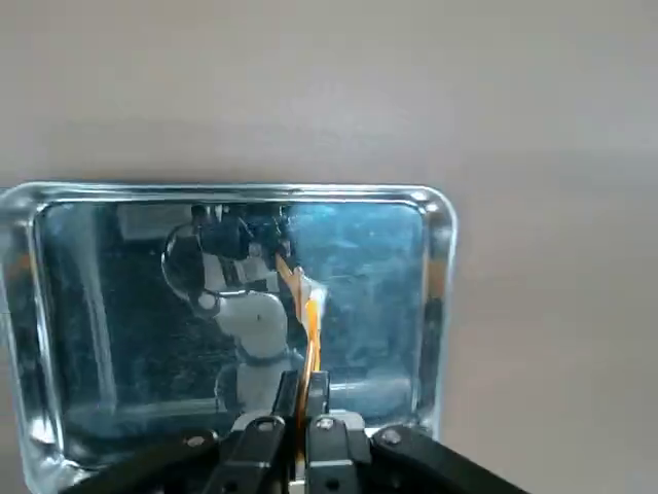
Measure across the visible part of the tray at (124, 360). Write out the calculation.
Physical size ≈ 27.6 cm
Opposite edges: (6, 338), (441, 338)
Apparent size = 441 - 6 = 435 px
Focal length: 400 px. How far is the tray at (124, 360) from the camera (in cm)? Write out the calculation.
Distance = focal length · physical size / apparent size = 400 · 27.6 / 435 = 25.4 cm
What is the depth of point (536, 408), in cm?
32.2
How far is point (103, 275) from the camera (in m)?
0.243
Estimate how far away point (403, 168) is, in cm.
26.5
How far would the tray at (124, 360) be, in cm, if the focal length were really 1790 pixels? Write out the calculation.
Distance = focal length · physical size / apparent size = 1790 · 27.6 / 435 = 113.6 cm
